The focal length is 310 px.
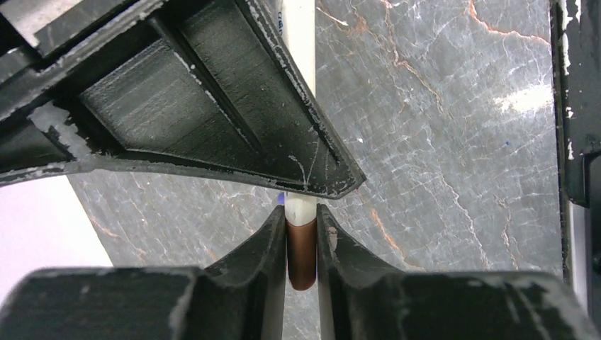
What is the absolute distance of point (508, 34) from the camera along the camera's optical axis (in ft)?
0.77

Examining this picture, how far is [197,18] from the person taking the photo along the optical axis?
0.275ft

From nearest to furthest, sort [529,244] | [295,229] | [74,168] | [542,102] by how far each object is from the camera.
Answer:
1. [74,168]
2. [295,229]
3. [542,102]
4. [529,244]

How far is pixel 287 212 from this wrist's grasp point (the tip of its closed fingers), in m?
0.03

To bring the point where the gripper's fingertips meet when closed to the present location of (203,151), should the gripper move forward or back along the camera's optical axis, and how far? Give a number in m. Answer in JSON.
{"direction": "back", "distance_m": 0.053}

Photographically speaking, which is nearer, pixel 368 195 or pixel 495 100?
pixel 495 100

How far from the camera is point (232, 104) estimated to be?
0.305 ft

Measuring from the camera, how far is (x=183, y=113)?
0.09 meters

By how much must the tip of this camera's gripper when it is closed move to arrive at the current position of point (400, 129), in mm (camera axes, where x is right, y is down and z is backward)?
(93, -58, -144)

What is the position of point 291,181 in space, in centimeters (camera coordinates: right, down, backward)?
(-0.5, 0.4, -10.5)

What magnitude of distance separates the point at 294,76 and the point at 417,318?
0.244 feet

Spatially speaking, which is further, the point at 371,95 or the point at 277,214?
the point at 371,95

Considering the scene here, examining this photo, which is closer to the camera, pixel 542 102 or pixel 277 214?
pixel 277 214

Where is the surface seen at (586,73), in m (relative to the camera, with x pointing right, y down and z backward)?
(0.209, -0.073, -0.226)

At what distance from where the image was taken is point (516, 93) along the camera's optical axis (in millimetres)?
247

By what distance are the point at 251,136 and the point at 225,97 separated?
0.047 ft

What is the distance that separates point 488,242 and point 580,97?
14.7 centimetres

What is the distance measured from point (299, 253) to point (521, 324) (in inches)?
3.80

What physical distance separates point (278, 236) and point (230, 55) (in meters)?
0.06

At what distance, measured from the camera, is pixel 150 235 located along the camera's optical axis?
0.51 metres

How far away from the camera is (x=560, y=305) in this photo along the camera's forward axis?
32mm

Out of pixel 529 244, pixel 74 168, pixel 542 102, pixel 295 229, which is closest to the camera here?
pixel 74 168

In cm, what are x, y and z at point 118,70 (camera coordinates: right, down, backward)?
(-5.2, -2.8, -8.5)

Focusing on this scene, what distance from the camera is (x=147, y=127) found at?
0.09 m

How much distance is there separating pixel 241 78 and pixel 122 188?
0.49 m

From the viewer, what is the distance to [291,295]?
1.427 feet

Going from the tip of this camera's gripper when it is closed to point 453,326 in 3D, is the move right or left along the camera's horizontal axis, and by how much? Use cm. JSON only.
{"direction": "right", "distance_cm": 1.7}
